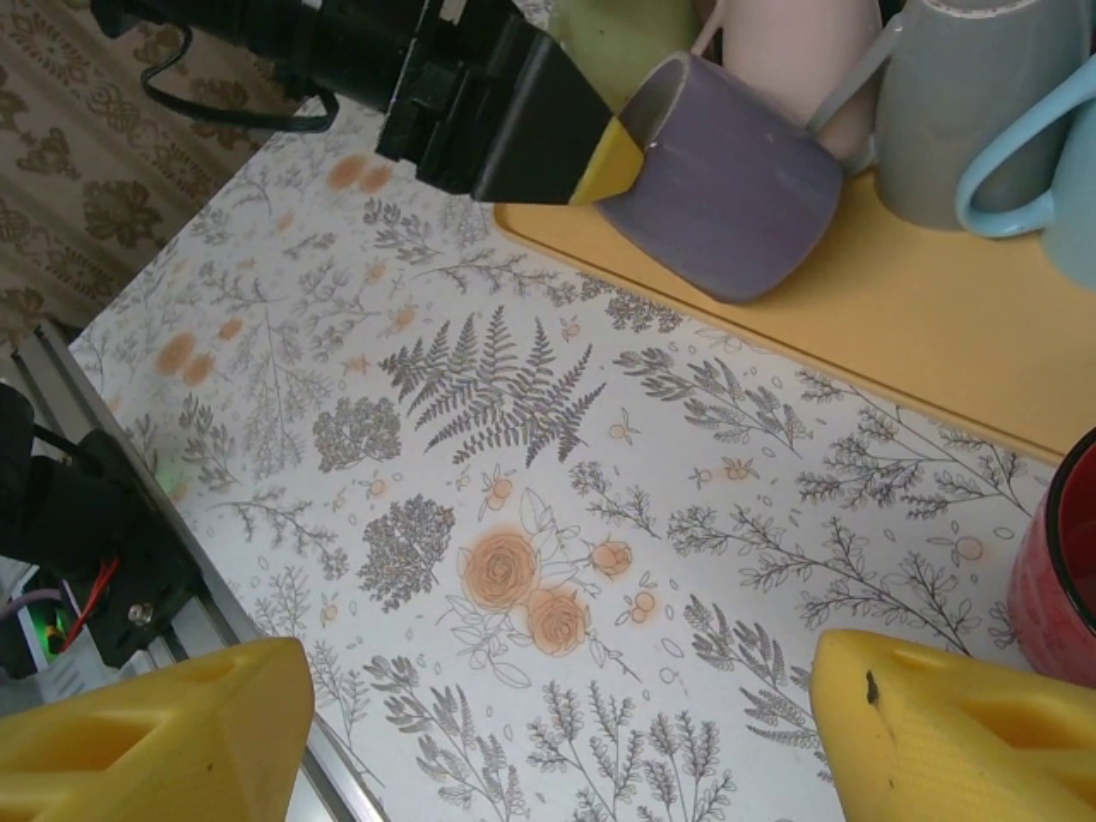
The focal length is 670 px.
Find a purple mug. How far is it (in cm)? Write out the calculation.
Pixel: (732, 197)
Edges: (621, 114), (808, 253)
Apparent size = √((808 − 621)² + (253 − 114)²) = 233 px
Actual size ≈ 10.6 cm
Depth = focal length × actual size ÷ apparent size = 670 × 10.6 ÷ 233 = 30.5 cm
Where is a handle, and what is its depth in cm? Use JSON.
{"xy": [1059, 107], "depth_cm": 24.4}
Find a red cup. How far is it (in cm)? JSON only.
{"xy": [1052, 586], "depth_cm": 17.6}
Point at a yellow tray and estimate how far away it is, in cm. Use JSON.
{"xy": [961, 326], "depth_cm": 29.6}
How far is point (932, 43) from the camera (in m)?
0.260
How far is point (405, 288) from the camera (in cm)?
45.9
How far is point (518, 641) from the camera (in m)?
0.309
